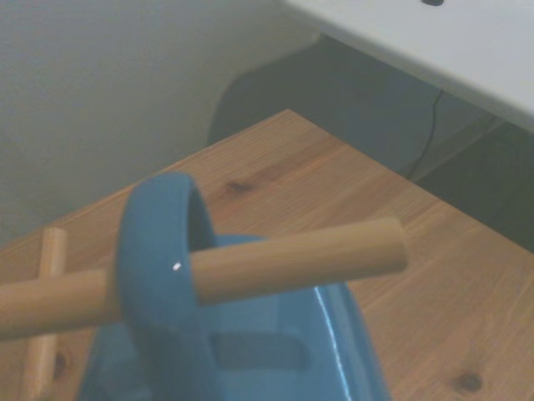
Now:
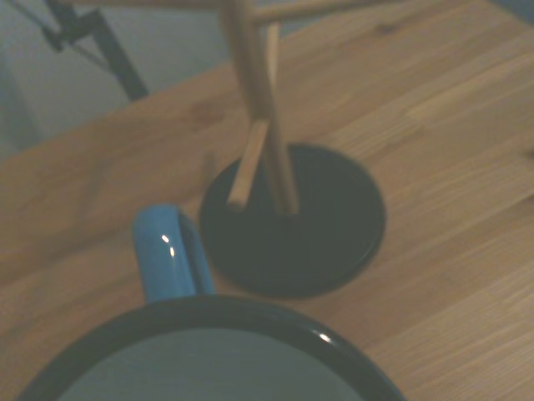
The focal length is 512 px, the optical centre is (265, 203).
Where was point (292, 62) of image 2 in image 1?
[112, 246]
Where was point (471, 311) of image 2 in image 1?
out of view
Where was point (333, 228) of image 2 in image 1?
out of view
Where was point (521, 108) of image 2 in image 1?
[429, 303]
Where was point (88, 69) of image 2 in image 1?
out of view
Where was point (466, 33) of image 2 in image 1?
[337, 199]
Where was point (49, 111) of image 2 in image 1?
out of view
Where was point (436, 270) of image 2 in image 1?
out of view
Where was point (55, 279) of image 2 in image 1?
out of view
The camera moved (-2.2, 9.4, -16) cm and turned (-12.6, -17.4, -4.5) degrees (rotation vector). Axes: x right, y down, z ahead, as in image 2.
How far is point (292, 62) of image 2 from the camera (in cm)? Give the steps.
Same point in image 1: (112, 246)
Lens distortion: small
Corrected for the turn = (112, 246) rotated by (12.6, 17.4, 4.5) degrees = (273, 127)
Disparity in y = 127 − 62 = 65 px
Pixels from centre = 127 − 203 = -76 px
Depth = (focal length × move down − pixels from centre × move ahead) / disparity = (512 × 9.4 − (-76) × (-16)) / 65 = (4812.8 − 1216) / 65 = 3596.8 / 65 = 55.3 cm
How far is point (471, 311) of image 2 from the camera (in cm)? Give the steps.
Same point in image 1: out of view, so can't triangulate
Estimated depth ≈ 37.4 cm
